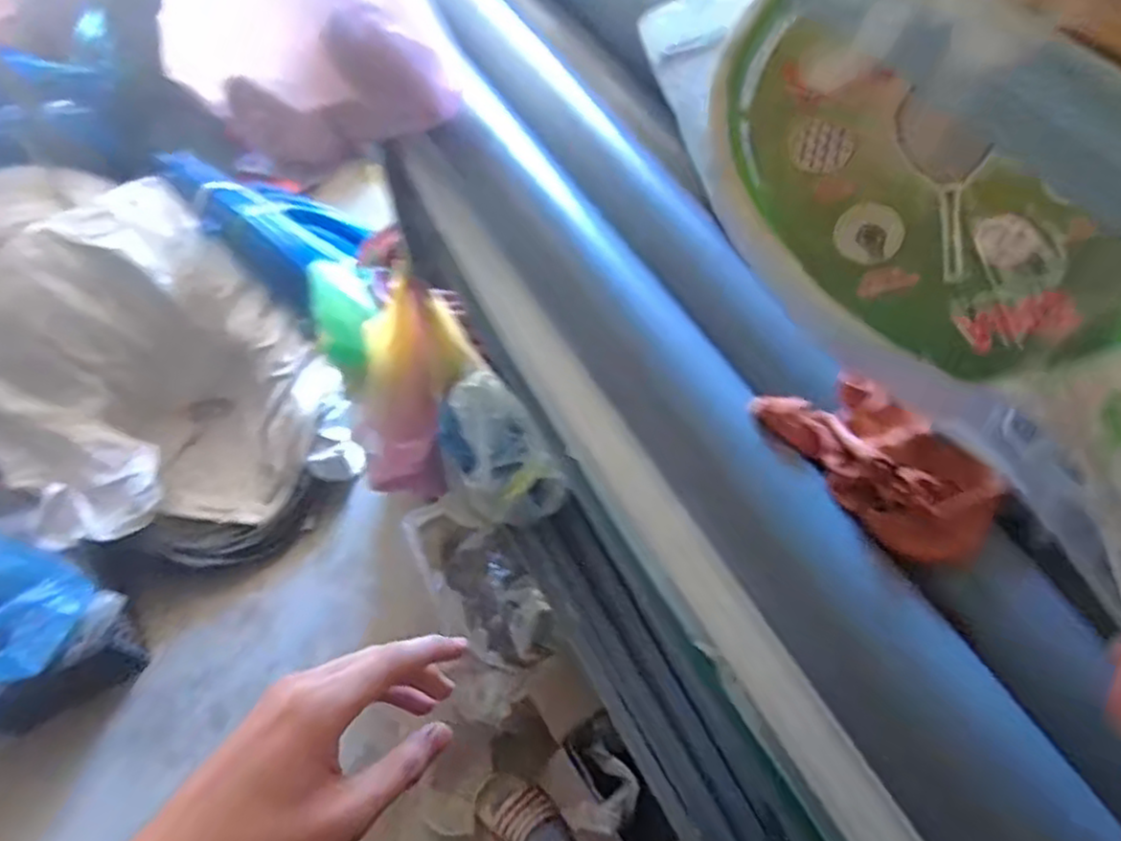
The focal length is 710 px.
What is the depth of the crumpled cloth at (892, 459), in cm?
46.1
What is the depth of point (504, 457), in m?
0.947
